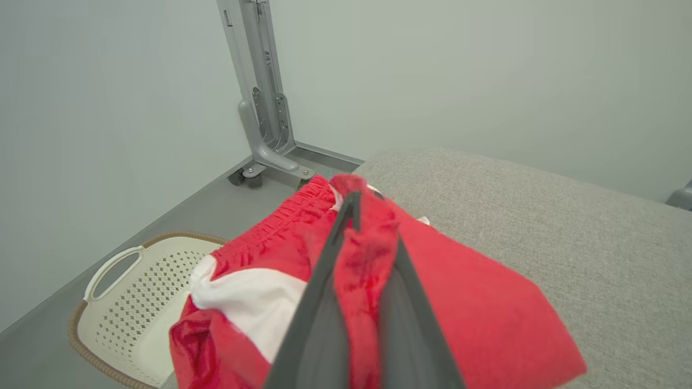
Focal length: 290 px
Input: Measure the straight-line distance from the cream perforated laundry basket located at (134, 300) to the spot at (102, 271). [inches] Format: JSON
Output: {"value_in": 3.2}
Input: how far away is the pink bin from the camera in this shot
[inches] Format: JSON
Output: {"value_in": null}
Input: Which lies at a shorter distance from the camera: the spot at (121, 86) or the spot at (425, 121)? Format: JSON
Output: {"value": "spot at (121, 86)"}
